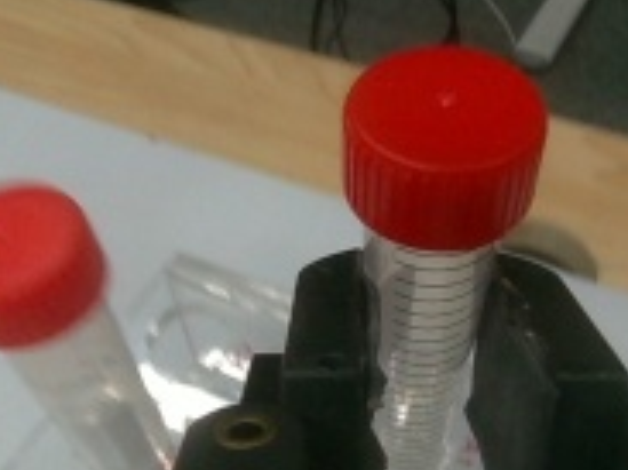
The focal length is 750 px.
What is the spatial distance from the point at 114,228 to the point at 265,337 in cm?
7.5

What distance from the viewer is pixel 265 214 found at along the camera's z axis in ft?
0.888

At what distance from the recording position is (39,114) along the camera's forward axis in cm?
31.7

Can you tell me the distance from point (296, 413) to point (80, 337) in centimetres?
4.2

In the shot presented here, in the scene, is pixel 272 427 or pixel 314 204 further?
pixel 314 204

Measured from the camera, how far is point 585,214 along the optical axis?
0.285m

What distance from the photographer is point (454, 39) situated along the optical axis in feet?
4.515

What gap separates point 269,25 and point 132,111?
1.153 metres

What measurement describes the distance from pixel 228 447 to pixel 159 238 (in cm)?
20.5

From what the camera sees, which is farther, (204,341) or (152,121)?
(152,121)

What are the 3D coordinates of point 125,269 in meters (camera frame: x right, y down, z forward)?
(-0.064, 0.012, 0.258)

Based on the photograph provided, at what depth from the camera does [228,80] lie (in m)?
0.357

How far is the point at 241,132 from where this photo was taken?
331mm

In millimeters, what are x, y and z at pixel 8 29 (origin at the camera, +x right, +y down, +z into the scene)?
(-157, -106, 397)

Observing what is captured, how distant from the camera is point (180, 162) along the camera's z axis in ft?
0.957

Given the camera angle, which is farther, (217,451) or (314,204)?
(314,204)

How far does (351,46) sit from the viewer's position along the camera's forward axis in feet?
4.552
